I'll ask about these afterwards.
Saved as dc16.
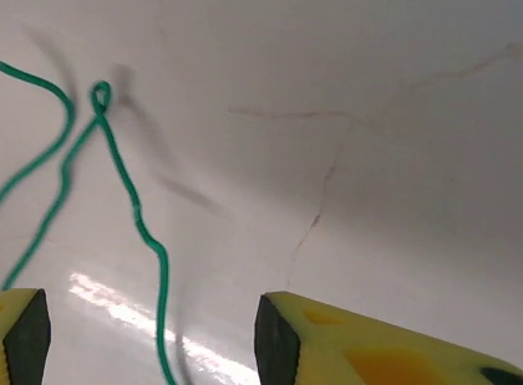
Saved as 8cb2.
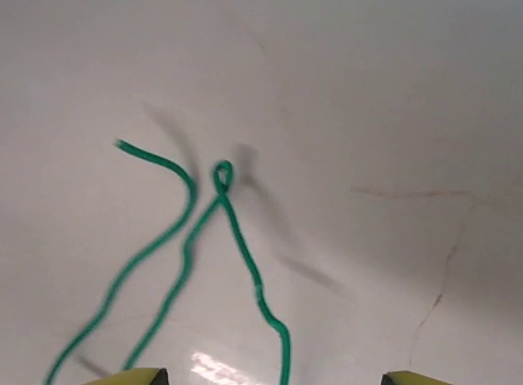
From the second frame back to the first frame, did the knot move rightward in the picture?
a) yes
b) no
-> b
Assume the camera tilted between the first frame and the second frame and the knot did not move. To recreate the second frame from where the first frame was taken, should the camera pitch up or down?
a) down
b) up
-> b
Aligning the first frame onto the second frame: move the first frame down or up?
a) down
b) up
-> a
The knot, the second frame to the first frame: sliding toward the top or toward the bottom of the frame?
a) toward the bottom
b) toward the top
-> b
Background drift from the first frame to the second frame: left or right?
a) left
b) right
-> b
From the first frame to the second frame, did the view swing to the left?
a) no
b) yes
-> b
